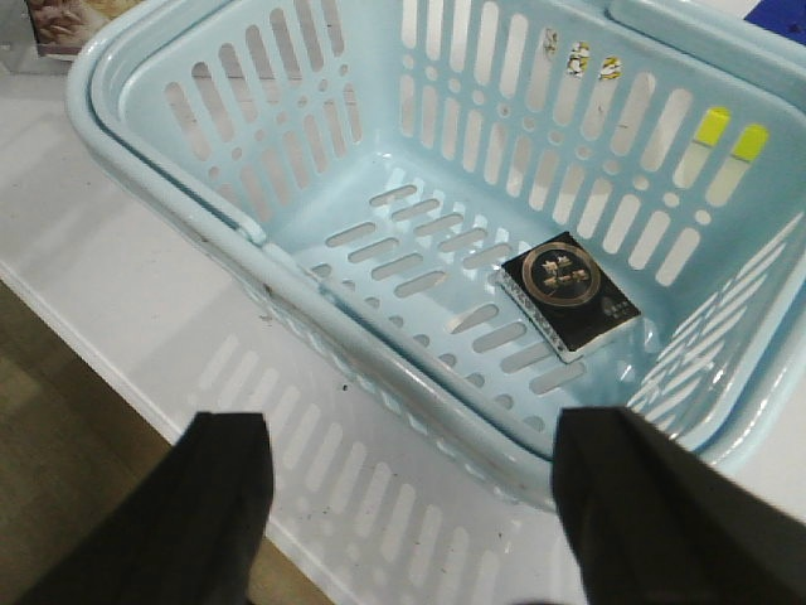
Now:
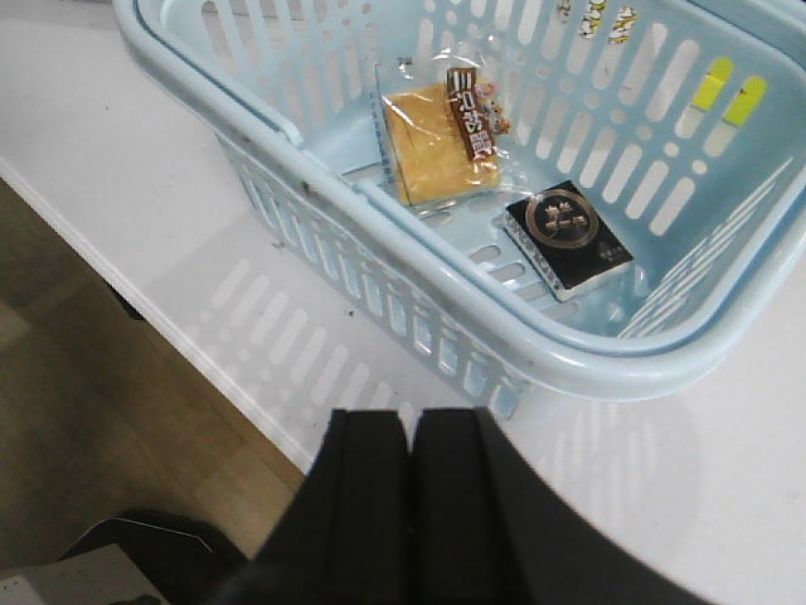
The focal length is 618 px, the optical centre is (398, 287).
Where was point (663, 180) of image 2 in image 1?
[665, 231]
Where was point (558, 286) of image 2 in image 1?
[562, 348]
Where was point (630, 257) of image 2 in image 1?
[637, 312]
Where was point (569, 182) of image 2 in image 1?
[567, 233]
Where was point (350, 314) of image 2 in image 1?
[344, 388]
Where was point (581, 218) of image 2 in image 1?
[581, 272]
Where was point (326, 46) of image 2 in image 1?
[304, 111]
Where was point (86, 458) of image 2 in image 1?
[101, 520]
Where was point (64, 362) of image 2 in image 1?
[76, 421]
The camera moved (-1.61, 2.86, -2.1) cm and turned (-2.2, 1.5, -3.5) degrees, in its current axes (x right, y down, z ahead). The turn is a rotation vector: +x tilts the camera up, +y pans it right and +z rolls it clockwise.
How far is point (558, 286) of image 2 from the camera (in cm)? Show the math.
Match in image 1: (562, 348)
Lens distortion: small
With the camera's turn undone = (562, 348) rotated by (2.2, -1.5, 3.5) degrees = (541, 333)
Disparity in y = 333 - 286 = 47 px
Pixels from centre = 333 - 287 = 46 px
Depth = (focal length · move down - pixels from centre · move ahead) / disparity = (618 · 2.86 - 46 · (-2.1)) / 47 = (1767.48 - (-96.6)) / 47 = 1864.08 / 47 = 39.7 cm
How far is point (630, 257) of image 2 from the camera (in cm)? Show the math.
Match in image 1: (637, 312)
Lens distortion: small
With the camera's turn undone = (637, 312) rotated by (2.2, -1.5, 3.5) degrees = (617, 302)
Disparity in y = 302 - 257 = 45 px
Pixels from centre = 302 - 287 = 15 px
Depth = (focal length · move down - pixels from centre · move ahead) / disparity = (618 · 2.86 - 15 · (-2.1)) / 45 = (1767.48 - (-31.5)) / 45 = 1798.98 / 45 = 40.0 cm
